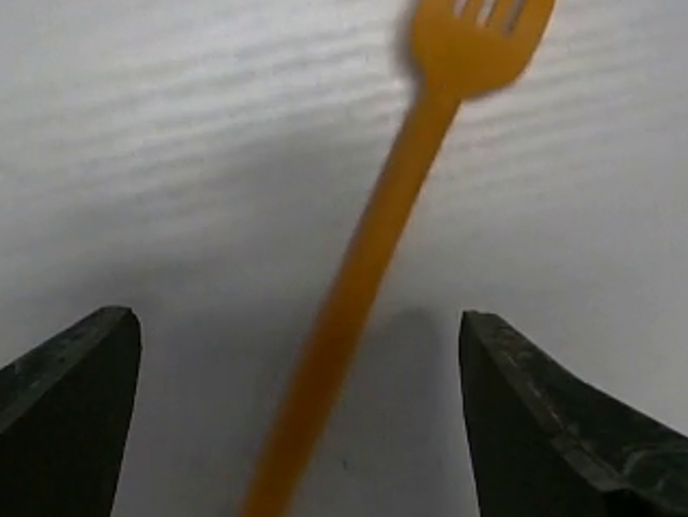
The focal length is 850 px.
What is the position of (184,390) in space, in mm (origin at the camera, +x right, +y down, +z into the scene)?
(-32, 26, 170)

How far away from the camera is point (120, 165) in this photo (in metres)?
0.164

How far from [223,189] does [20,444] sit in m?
0.079

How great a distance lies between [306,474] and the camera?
173 millimetres

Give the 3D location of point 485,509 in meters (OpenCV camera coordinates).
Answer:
(0.021, 0.038, 0.129)

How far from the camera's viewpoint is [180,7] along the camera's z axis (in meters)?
0.162

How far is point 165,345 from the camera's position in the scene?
168 mm

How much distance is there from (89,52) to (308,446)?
8.8cm

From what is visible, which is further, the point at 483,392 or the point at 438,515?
the point at 438,515

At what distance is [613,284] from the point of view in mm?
173

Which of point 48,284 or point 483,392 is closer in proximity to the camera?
point 483,392

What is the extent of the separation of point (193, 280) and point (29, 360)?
54mm

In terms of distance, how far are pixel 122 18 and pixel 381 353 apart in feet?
0.272

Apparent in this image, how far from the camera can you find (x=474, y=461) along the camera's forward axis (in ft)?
0.453

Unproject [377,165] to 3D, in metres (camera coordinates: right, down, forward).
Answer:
(0.007, -0.018, 0.167)

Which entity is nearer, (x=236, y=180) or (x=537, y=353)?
(x=537, y=353)

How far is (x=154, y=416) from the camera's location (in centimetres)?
17.0

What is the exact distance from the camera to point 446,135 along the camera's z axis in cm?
16.7

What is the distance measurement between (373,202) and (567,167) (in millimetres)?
40

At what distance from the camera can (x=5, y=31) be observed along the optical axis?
0.160 m

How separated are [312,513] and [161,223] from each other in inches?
2.60
